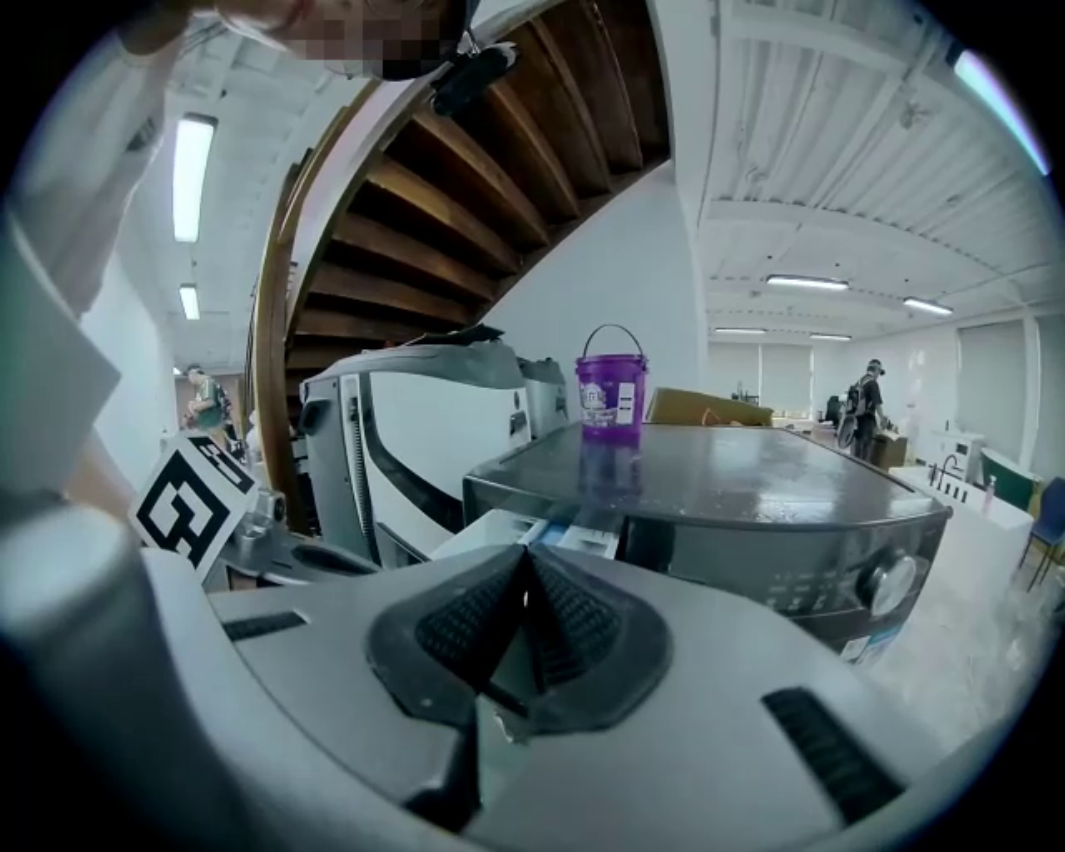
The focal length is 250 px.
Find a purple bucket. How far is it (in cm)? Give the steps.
Location: (611, 380)
Edges: (580, 380), (643, 385)
Apparent span = sqrt((643 - 580)^2 + (385 - 380)^2) = 63 px
True span: about 13.2 cm
Distance = focal length * true span / apparent span = 250 * 13.2 / 63 = 52.4 cm
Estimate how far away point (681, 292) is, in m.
1.33
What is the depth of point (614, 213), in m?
1.33
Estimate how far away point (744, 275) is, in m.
2.59
